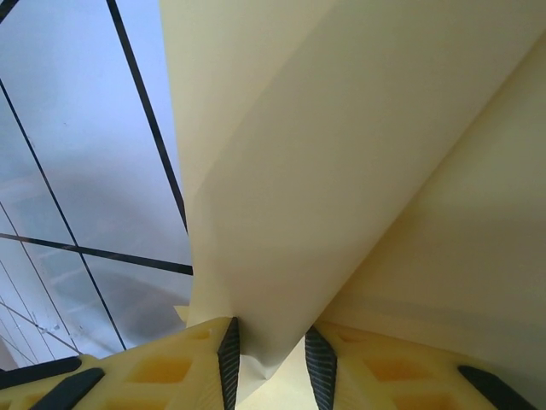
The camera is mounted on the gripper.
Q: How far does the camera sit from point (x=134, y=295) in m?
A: 0.152m
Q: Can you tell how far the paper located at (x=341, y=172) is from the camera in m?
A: 0.063m
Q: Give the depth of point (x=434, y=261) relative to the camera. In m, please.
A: 0.062m
